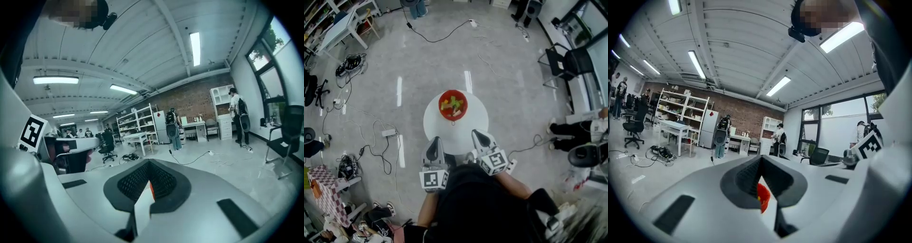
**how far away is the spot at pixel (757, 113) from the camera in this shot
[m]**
3.51 metres

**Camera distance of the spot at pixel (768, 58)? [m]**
1.36 metres

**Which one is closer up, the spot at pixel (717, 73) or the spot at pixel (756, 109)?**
the spot at pixel (717, 73)

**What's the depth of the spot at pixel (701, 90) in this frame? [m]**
2.68 metres

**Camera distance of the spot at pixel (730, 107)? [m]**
3.11 metres

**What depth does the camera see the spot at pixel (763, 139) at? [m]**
3.14 metres

